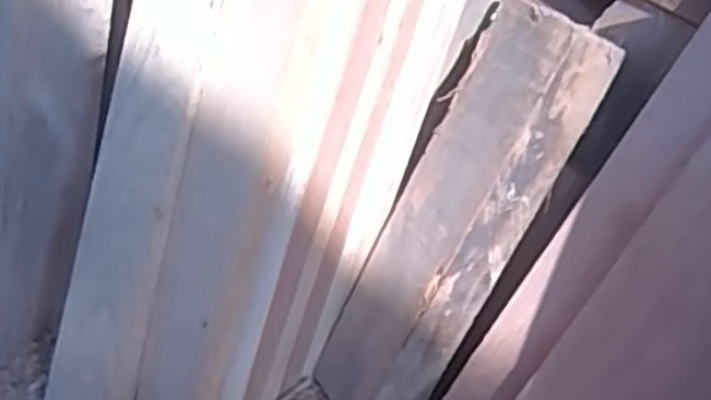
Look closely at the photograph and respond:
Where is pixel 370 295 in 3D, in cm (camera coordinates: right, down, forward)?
(1.6, 10.4, 88.3)

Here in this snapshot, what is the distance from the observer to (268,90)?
667 mm

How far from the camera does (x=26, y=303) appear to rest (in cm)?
87.9

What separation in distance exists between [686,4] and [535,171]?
0.207 m

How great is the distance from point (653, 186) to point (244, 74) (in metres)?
0.378

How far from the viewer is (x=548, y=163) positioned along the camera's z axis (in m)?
0.806

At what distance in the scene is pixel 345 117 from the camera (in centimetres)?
72.2

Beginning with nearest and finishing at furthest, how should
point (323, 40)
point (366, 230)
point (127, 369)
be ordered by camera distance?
point (323, 40) < point (127, 369) < point (366, 230)

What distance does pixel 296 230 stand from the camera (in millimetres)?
771

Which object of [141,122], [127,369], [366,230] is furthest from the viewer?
[366,230]

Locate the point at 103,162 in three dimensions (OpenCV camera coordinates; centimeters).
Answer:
(-23.8, -3.6, 76.1)

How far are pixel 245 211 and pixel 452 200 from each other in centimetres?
22.4

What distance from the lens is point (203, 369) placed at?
0.768m

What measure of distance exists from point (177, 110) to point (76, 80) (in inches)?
5.43

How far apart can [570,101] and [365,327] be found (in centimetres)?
31.8

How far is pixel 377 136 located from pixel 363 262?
0.533 ft

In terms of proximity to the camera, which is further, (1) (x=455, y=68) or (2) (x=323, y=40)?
(1) (x=455, y=68)

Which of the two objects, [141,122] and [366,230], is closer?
[141,122]

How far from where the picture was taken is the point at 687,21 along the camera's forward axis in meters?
0.774

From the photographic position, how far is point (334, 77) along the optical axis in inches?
26.74

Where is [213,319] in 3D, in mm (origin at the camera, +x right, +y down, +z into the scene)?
(-130, 110, 742)

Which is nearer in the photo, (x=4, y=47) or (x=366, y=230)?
(x=4, y=47)

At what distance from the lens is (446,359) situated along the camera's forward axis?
2.857 feet
